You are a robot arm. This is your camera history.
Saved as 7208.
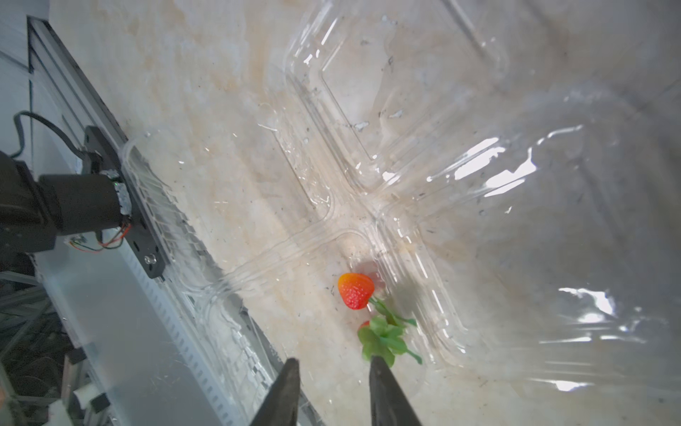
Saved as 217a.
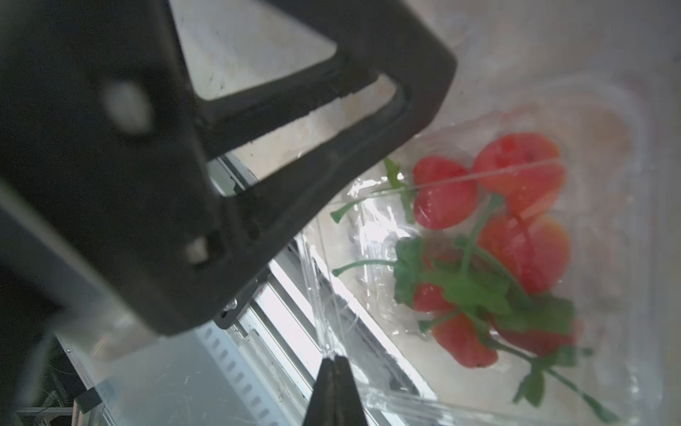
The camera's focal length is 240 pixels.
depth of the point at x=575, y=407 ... 9.4 centimetres
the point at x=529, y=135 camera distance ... 8.1 centimetres
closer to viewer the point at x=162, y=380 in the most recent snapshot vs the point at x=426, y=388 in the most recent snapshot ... the point at x=426, y=388 in the most recent snapshot
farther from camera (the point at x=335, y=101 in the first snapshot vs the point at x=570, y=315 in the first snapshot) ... the point at x=335, y=101 in the first snapshot
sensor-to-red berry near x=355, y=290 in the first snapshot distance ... 14.8 centimetres
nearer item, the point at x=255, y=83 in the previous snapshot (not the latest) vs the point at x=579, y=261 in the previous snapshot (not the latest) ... the point at x=579, y=261 in the previous snapshot (not the latest)
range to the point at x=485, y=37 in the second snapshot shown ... 8.1 centimetres
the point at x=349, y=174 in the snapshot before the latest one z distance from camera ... 15.6 centimetres
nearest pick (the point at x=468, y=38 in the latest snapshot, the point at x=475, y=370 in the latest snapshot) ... the point at x=468, y=38 in the latest snapshot
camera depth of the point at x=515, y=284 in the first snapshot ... 12.2 centimetres
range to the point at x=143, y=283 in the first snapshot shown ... 32.4 centimetres
